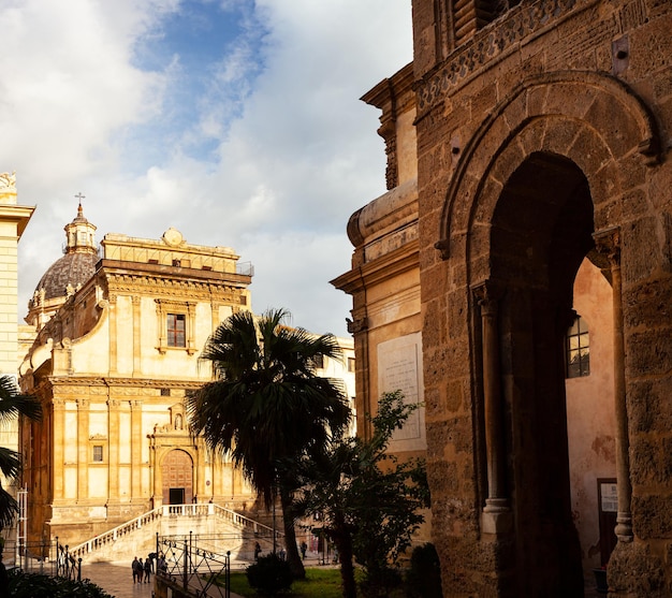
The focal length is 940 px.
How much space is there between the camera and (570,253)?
11555 millimetres

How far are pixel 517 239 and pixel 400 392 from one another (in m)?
4.59

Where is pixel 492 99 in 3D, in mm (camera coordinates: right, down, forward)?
(1743, -2228, 10531)

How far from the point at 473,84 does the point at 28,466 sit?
44.8m

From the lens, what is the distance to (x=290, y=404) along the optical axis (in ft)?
64.4

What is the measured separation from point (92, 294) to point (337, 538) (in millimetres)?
37787

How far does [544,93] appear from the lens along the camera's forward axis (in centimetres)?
967

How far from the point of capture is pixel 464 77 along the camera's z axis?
36.3ft

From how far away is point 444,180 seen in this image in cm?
1133

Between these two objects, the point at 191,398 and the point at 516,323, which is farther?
the point at 191,398

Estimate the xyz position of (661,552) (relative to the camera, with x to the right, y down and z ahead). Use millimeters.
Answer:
(2677, 2082, 7754)

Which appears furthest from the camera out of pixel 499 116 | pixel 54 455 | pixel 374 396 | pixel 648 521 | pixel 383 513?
pixel 54 455

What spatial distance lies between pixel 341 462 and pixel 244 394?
7.15 meters

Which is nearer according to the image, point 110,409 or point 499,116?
point 499,116

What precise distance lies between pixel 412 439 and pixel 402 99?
7633mm

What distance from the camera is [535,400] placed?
10.6 m

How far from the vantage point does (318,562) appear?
32812mm

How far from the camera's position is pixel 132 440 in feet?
148

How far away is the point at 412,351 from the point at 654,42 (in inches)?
337

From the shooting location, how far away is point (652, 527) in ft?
25.8

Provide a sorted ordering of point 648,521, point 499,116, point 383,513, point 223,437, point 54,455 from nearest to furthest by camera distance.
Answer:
point 648,521 < point 499,116 < point 383,513 < point 223,437 < point 54,455

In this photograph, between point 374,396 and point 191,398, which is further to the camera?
point 191,398

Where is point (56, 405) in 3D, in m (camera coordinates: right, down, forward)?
(-12.95, 4.92, 43.69)
